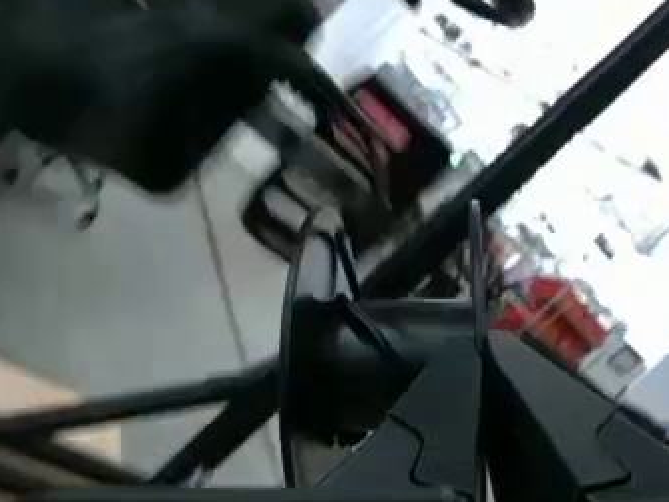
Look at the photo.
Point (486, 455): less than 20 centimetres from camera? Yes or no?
yes
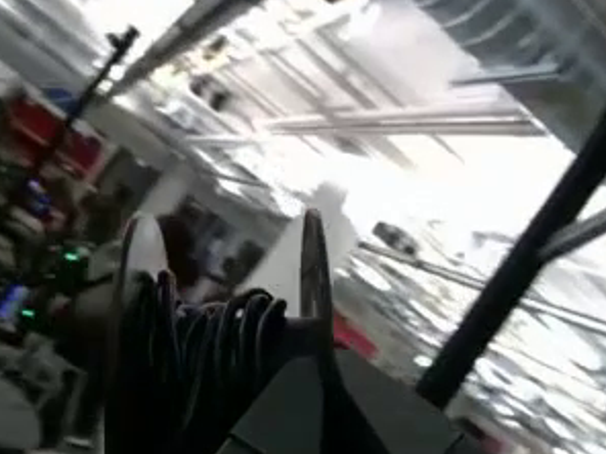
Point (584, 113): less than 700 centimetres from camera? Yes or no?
yes
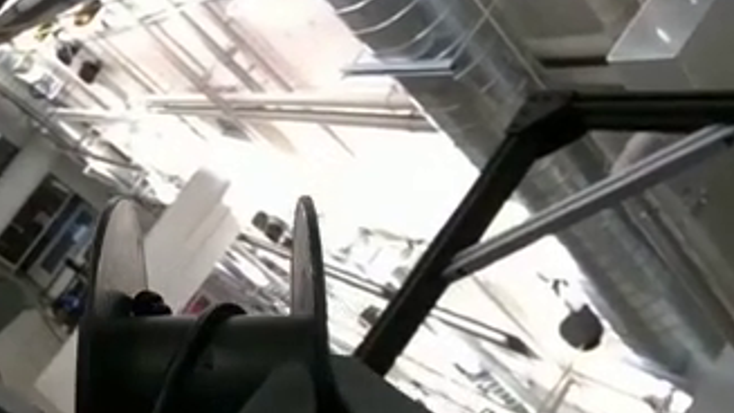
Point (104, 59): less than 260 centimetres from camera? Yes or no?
no
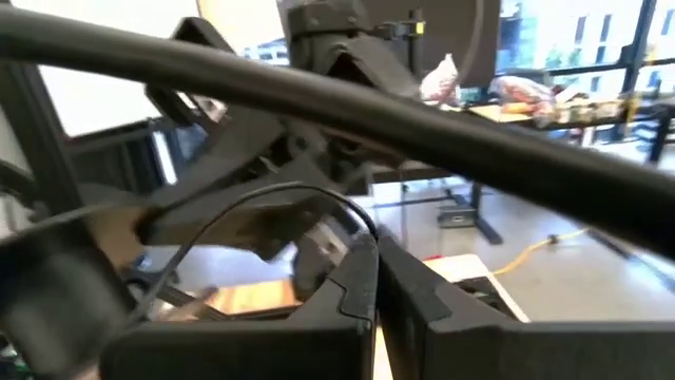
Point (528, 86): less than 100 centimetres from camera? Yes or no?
no
